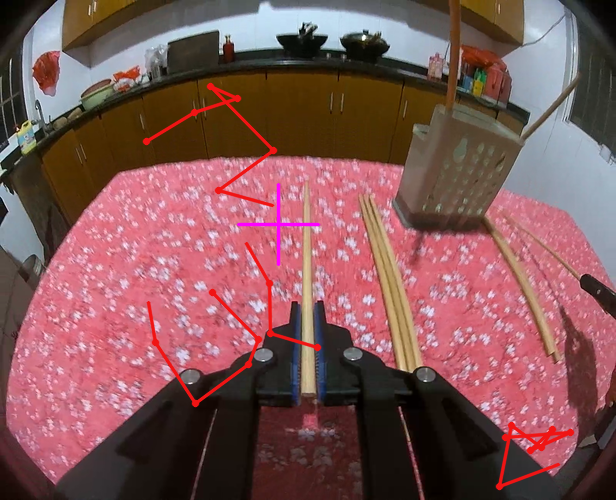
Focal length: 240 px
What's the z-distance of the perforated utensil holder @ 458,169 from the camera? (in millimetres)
196 mm
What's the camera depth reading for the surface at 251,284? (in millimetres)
196 mm
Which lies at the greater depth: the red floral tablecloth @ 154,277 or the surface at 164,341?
the red floral tablecloth @ 154,277
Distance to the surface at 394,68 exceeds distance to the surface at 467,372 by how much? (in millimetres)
991 mm
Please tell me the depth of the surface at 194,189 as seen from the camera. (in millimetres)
289 mm
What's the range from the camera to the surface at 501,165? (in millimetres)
186 mm
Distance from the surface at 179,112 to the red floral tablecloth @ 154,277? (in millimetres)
1296 mm
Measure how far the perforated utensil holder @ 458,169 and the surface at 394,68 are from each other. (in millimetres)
1516 mm
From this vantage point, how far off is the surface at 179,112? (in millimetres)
1028 mm
